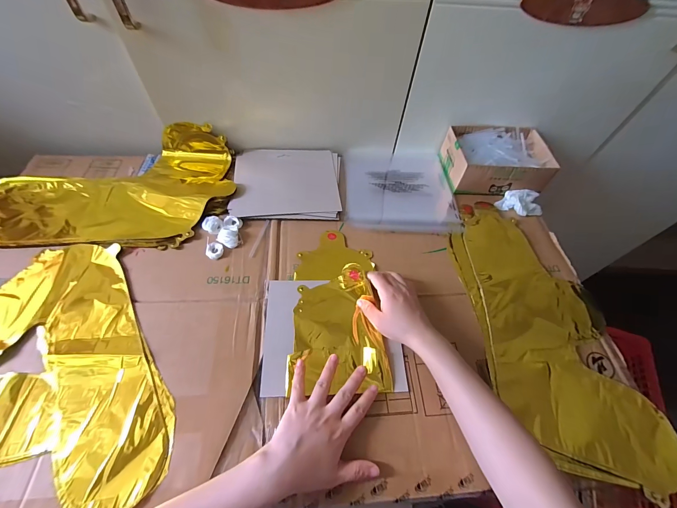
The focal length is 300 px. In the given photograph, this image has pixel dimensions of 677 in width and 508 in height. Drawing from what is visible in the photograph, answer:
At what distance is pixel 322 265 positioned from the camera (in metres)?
0.50

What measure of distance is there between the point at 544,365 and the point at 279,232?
447mm

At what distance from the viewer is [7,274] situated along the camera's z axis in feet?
1.50

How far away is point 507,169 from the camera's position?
1.839 feet

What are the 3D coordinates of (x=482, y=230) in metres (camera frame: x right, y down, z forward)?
(0.261, -0.043, 0.551)

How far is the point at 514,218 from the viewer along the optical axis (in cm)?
58.3

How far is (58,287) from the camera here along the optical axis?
448 millimetres

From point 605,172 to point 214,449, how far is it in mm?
1535

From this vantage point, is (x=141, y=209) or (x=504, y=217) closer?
(x=141, y=209)

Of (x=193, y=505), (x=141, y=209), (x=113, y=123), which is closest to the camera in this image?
(x=193, y=505)

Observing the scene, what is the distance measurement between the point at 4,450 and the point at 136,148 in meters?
1.14

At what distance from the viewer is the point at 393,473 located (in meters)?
0.36

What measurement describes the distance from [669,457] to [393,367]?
1.175ft

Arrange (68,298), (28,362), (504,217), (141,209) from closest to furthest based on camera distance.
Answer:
(28,362), (68,298), (141,209), (504,217)

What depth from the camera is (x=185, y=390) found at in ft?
1.28

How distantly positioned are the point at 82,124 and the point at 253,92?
2.749 ft

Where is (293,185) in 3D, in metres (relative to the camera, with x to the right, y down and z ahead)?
(-0.086, -0.131, 0.583)

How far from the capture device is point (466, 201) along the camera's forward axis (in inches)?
23.60

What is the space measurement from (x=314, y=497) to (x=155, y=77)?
2.114 feet

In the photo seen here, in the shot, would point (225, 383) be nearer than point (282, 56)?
Yes

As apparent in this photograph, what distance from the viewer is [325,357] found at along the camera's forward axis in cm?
42.0

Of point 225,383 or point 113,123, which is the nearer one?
point 225,383

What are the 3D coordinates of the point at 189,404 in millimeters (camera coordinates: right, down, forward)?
(-188, 190, 383)
